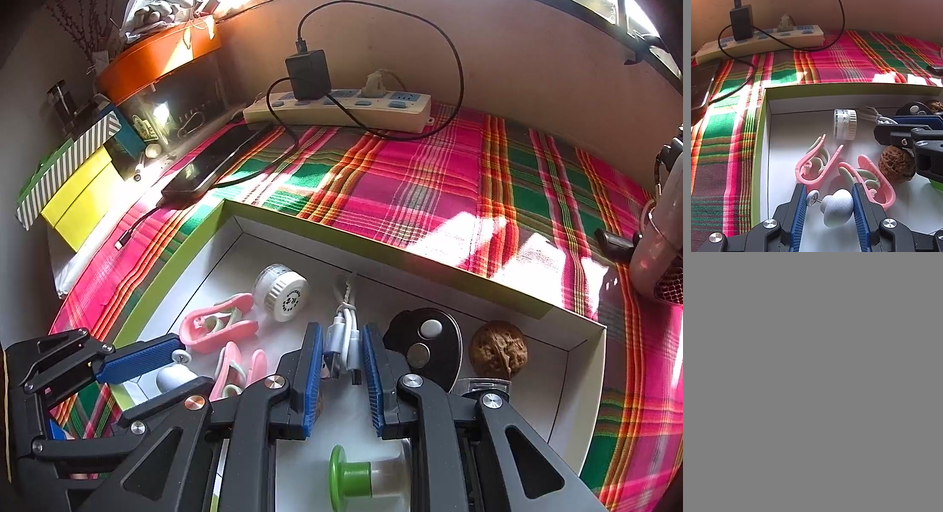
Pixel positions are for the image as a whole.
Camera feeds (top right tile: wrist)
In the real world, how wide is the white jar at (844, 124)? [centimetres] 1.9 centimetres, roughly.
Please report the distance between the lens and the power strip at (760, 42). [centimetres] I'd estimate 27.5 centimetres.
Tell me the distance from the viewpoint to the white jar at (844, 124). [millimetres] Looks like 148 millimetres.
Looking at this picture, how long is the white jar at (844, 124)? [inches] It's about 1.1 inches long.
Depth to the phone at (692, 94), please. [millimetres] I'd estimate 190 millimetres.
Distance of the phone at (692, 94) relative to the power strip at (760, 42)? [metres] approx 0.155 metres
